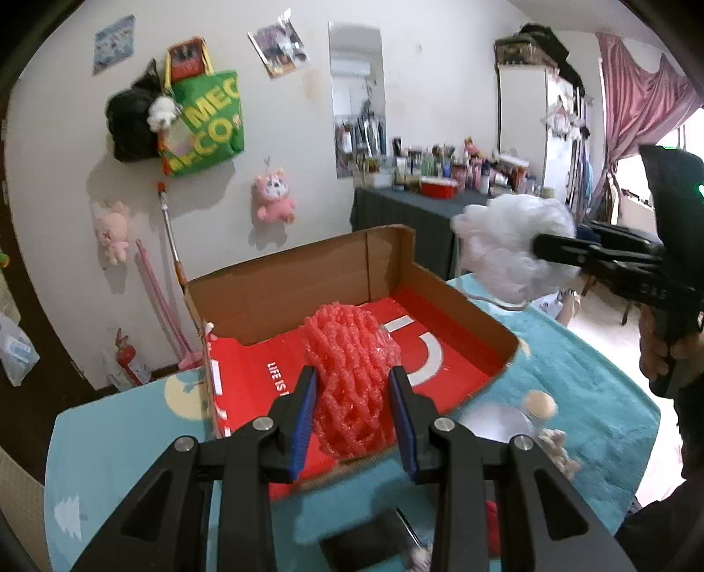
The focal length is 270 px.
<question>What is the true 3D distance from pixel <505, 281> to pixel <362, 135>? Use inches.</question>
<answer>about 51.2 in</answer>
<question>What is the true 3D distance from pixel <160, 118> to pixel <226, 453>? Use inches.</question>
<answer>about 39.6 in</answer>
<question>What is the true 3D distance from pixel <355, 491> to pixel <234, 327>? Use inches.</question>
<answer>about 11.2 in</answer>
<question>Can you tell how far pixel <234, 327> is from the camera? Use inches.</question>
<answer>about 14.9 in</answer>
<question>Along the viewing direction, how far away is pixel <203, 405>? Use inches.</question>
<answer>about 12.3 in</answer>
<question>Roughly how much farther back than pixel <355, 491> is pixel <160, 118>? Use inches.</question>
<answer>about 12.7 in</answer>
<question>In this picture, how far from the camera is pixel <226, 453>? Use inches.</question>
<answer>about 2.4 in</answer>
